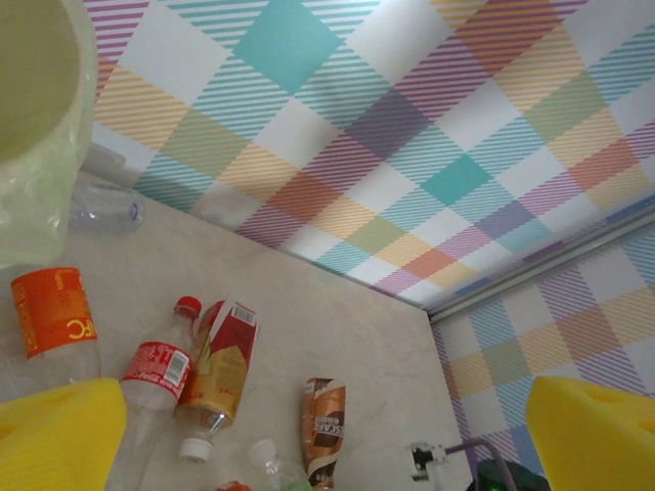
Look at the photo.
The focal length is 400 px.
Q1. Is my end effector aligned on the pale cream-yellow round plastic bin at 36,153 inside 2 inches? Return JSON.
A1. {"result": false}

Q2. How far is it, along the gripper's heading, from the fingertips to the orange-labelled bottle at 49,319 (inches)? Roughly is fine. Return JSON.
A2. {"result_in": 9}

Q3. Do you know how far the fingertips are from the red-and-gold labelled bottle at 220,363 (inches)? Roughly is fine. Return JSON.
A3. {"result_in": 16}

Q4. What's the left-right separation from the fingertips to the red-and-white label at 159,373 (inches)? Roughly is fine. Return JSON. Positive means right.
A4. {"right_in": -6}

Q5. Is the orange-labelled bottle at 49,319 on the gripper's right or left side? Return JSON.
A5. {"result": "left"}

